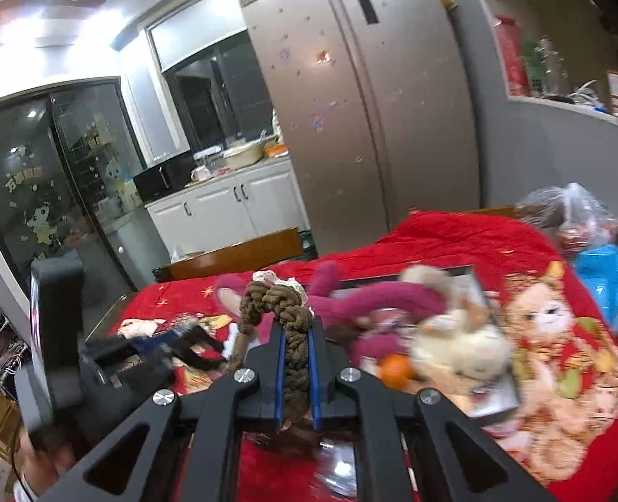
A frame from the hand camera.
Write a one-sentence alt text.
A gripper holds a braided rope above a red-covered table with a tray of plush toys, with a kitchen behind.

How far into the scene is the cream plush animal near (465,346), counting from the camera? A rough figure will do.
20 centimetres.

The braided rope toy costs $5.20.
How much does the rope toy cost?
$5.20

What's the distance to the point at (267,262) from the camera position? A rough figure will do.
64 centimetres.

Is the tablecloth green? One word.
No

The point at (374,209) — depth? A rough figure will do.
122 centimetres.

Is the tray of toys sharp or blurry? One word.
Blurry

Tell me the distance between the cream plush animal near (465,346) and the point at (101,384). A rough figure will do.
29 centimetres.

